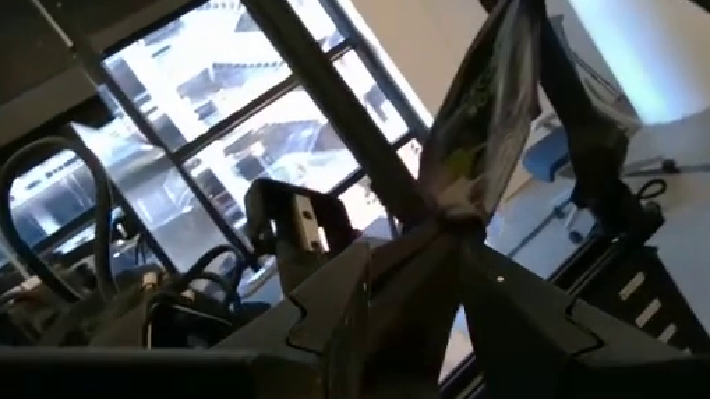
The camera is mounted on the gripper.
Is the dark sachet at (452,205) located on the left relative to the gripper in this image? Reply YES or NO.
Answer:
NO
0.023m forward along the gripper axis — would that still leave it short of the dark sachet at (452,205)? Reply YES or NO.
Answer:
YES
